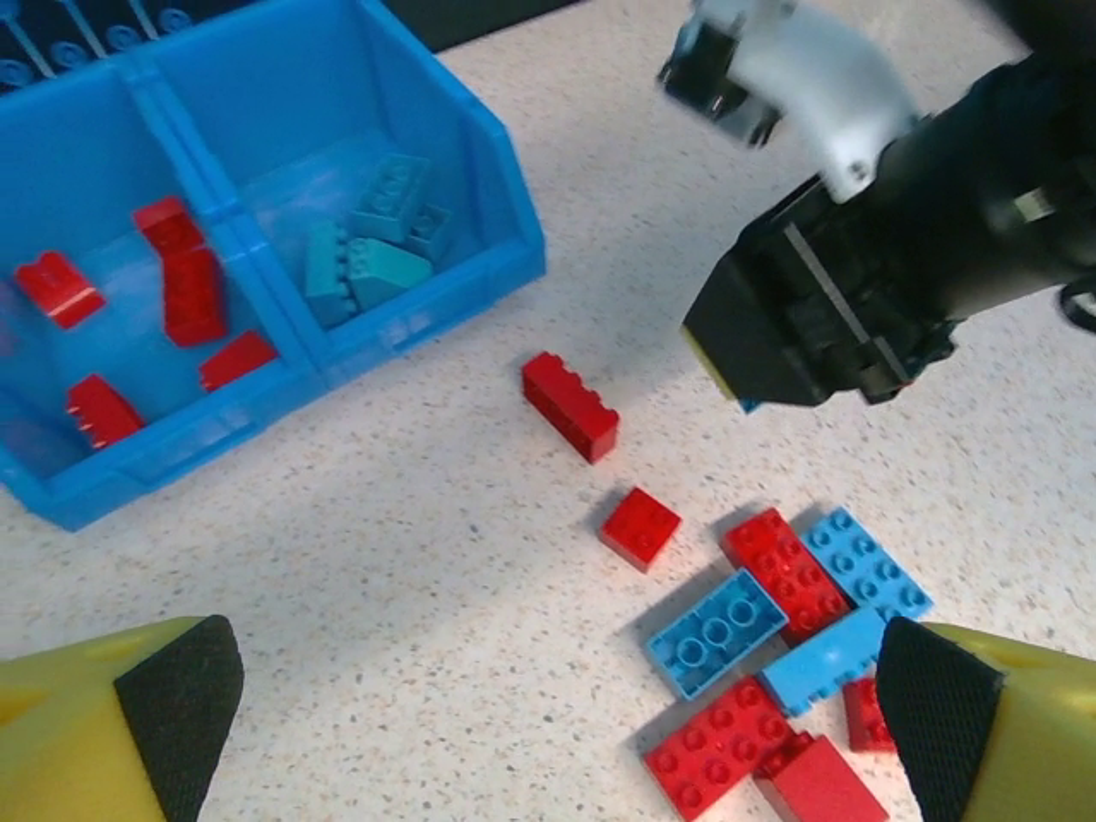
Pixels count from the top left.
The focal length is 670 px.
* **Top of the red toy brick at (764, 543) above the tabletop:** 0.023 meters.
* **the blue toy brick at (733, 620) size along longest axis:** 0.062 meters.
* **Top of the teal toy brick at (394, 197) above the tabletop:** 0.048 meters.
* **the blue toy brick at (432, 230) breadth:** 0.028 meters.
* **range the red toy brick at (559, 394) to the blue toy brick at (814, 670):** 0.186 meters.
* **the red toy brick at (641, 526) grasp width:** 0.031 meters.
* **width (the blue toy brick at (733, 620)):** 0.032 meters.
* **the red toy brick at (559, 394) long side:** 0.068 meters.
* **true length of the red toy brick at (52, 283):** 0.050 meters.
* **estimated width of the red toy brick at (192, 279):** 0.035 meters.
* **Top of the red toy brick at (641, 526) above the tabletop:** 0.023 meters.
